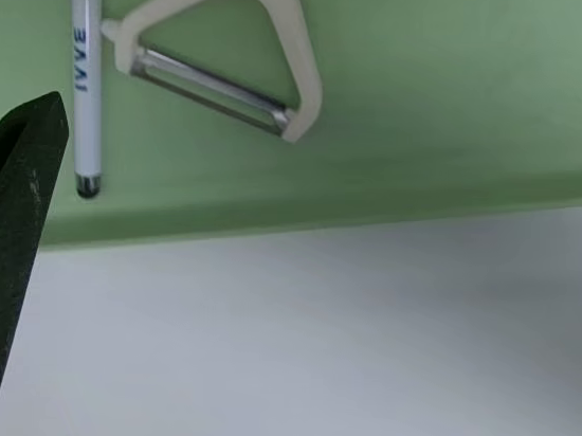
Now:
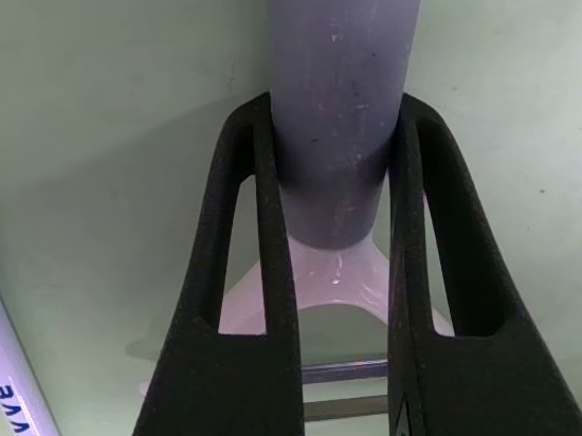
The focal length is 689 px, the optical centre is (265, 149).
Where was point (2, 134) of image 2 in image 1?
out of view
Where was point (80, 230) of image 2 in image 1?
out of view
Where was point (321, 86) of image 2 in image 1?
out of view
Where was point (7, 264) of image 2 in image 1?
out of view
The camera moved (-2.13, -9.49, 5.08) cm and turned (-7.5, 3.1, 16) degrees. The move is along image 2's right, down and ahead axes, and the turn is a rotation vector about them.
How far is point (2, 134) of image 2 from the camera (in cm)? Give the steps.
Same point in image 1: out of view, so can't triangulate
Depth ≈ 12.0 cm
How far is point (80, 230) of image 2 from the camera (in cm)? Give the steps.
Same point in image 1: out of view, so can't triangulate
Depth ≈ 13.3 cm
